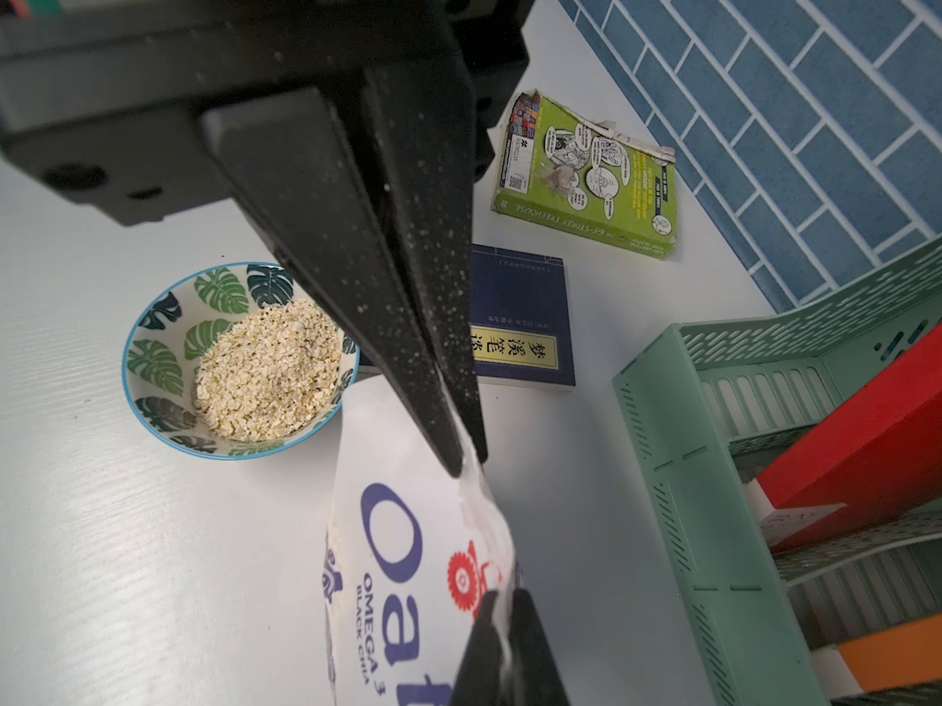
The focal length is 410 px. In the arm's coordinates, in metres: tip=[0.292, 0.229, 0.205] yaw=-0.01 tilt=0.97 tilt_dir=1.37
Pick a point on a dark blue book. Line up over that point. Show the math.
Dark blue book: at (520, 327)
Spot straight below the gripper: (418, 604)
Error right in the image ~ 0.070 m
Error up in the image ~ 0.205 m
Image right, in the arm's axes = (cos(yaw), sin(yaw)) = (cos(-0.01), sin(-0.01)) = (1.000, -0.010)
Image up, in the arm's axes = (-sin(yaw), cos(yaw)) = (0.010, 1.000)
Move = error right * image right + error up * image up = 0.070 * (1.000, -0.010) + 0.205 * (0.010, 1.000) = (0.072, 0.204) m
Target = tip + move = (0.292, 0.229) + (0.072, 0.204) = (0.364, 0.433) m
Length of the move = sqrt(0.072**2 + 0.204**2) = 0.216 m
Already lined up (within 0.02 m)? 0.216 >= 0.02, so no
